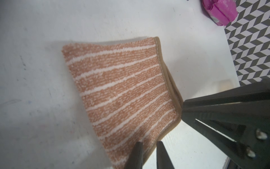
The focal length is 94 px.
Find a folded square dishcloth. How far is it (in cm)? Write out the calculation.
Position in the image: (119, 90)
Endpoints: (110, 45), (152, 152)
Size in the image = √((152 - 110)² + (152 - 45)²) = 115 px
True size ≈ 13.6 cm
Distance = focal length × true size / size in the image = 94 × 13.6 / 115 = 11.1 cm
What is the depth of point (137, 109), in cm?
11.7
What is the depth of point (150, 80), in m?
0.137
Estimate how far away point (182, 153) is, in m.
0.169
